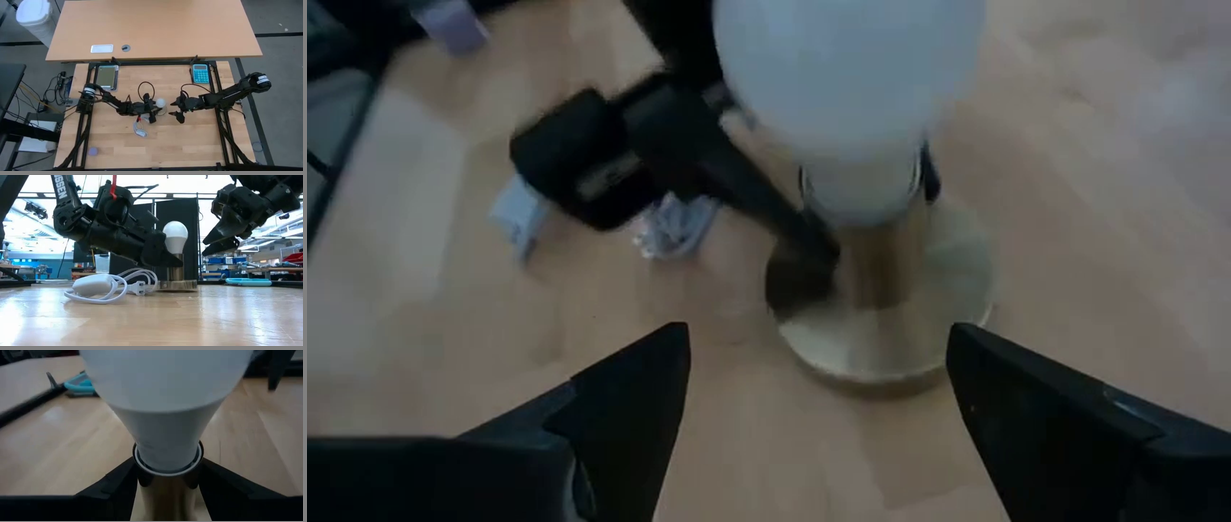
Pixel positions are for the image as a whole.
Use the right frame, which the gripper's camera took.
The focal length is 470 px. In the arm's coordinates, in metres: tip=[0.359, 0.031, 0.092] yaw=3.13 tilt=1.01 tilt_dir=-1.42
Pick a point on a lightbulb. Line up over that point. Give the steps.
Lightbulb: at (848, 87)
Going straight down, the gripper lands at: (857, 447)
Offset right in the image ≈ 0.014 m
Offset up in the image ≈ 0.044 m
Image right, in the arm's axes = (cos(yaw), sin(yaw)) = (cos(3.13), sin(3.13)) = (-1.000, 0.012)
Image up, in the arm's axes = (-sin(yaw), cos(yaw)) = (-0.012, -1.000)
Move = offset right × image right + offset up × image up = 0.014 × (-1.000, 0.012) + 0.044 × (-0.012, -1.000) = (-0.015, -0.044) m
Target = tip + move = (0.359, 0.031) + (-0.015, -0.044) = (0.344, -0.013) m
Length of the move = √((-0.015)² + (-0.044)²) = 0.046 m
Lined up already (within 0.02 m)? 0.046 ≥ 0.02, so no
